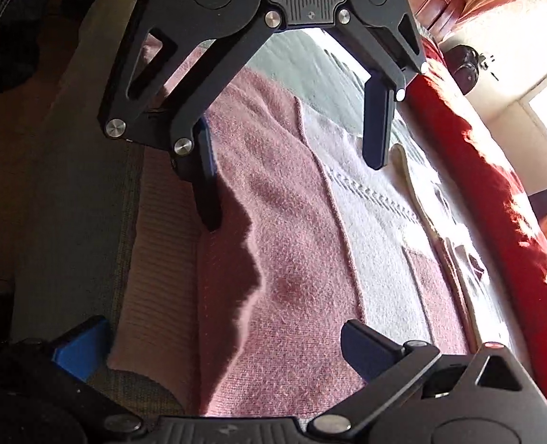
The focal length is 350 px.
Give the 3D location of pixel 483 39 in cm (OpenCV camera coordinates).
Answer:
(137.4, -115.6, 174.8)

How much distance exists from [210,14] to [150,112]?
0.04m

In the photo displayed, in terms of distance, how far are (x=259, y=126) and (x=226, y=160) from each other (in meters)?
0.07

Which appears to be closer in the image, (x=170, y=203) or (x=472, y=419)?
(x=472, y=419)

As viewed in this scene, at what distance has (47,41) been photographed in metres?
1.03

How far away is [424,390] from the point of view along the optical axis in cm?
8.2

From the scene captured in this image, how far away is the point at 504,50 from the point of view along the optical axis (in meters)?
1.84

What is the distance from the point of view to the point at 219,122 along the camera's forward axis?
248 millimetres

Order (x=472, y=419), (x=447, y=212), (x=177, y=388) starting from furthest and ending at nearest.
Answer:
(x=447, y=212) → (x=177, y=388) → (x=472, y=419)

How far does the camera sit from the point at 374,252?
0.937 feet

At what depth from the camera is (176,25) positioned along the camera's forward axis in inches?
4.34

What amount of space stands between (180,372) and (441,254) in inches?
13.60

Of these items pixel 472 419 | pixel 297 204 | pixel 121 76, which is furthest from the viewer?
pixel 297 204

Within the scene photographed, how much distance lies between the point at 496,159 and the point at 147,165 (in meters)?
1.00

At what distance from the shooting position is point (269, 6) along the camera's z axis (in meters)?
0.13

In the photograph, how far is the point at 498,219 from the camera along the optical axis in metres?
0.71

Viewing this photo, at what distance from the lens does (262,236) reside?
21.1 centimetres

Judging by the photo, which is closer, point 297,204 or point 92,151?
point 92,151

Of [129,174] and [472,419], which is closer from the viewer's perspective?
[472,419]

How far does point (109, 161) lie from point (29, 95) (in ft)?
3.35

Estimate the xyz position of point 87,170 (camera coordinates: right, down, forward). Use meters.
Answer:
(-0.104, -0.031, 0.180)

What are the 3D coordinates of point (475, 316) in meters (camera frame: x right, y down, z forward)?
(0.231, 0.102, 0.344)

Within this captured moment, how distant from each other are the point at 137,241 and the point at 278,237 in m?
0.09
